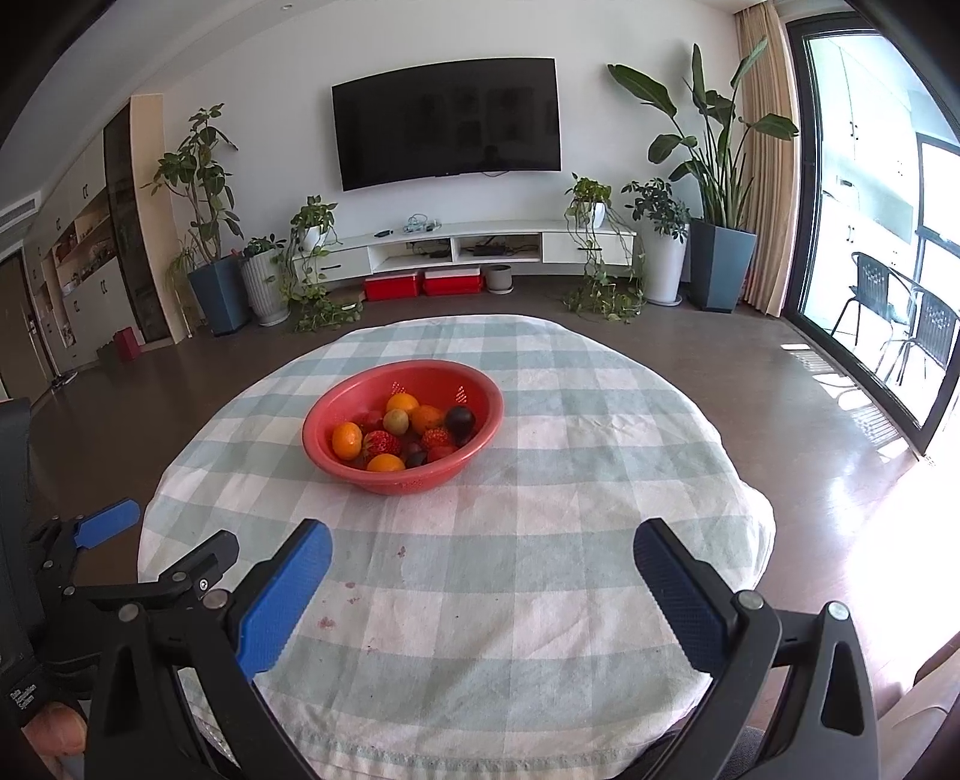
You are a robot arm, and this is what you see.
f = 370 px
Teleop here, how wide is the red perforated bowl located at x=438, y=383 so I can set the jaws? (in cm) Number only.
18.6
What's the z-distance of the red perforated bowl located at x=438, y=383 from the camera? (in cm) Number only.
41.6
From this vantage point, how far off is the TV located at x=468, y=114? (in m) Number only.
1.600
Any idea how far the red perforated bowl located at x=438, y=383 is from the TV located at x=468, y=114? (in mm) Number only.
2081
